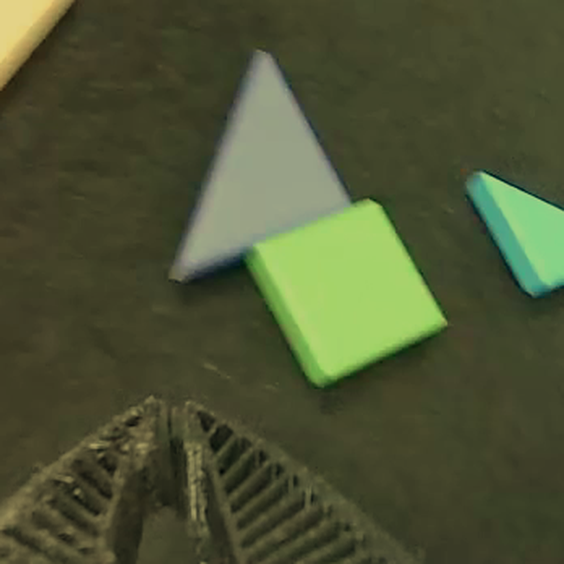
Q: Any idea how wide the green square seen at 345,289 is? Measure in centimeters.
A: 3.7
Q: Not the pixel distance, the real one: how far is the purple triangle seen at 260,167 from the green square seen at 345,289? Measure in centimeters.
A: 3.6
